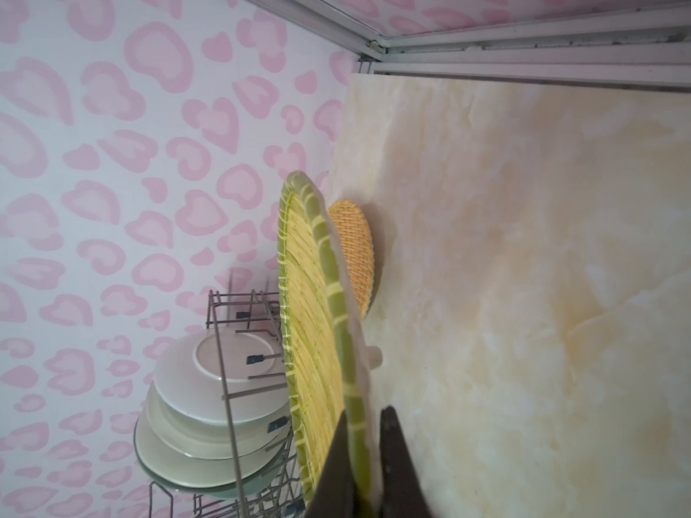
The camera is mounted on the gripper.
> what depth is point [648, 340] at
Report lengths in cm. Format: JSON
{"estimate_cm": 13.7}
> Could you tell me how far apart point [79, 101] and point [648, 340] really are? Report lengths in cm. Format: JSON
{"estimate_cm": 58.3}
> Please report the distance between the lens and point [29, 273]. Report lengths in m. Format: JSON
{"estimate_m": 0.449}
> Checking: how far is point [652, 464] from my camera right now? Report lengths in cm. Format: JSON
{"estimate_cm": 13.4}
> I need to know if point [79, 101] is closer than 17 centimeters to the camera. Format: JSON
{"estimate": false}
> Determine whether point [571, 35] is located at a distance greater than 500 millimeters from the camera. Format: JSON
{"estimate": false}
